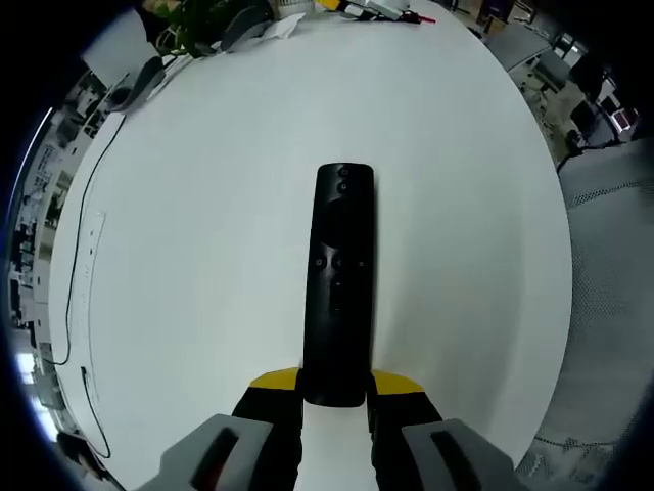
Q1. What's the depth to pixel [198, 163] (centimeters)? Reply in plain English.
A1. Close to 15.5 cm.

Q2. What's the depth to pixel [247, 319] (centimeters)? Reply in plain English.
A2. Close to 13.0 cm.

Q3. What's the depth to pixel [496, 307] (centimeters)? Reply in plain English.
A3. Close to 12.2 cm.

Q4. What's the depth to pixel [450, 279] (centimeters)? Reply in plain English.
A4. Close to 12.8 cm.

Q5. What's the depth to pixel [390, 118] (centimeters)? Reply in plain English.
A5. Close to 15.2 cm.

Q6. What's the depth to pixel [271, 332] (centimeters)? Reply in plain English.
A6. Close to 12.8 cm.

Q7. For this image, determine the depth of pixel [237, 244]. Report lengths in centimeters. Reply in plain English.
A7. Looks like 13.8 cm.

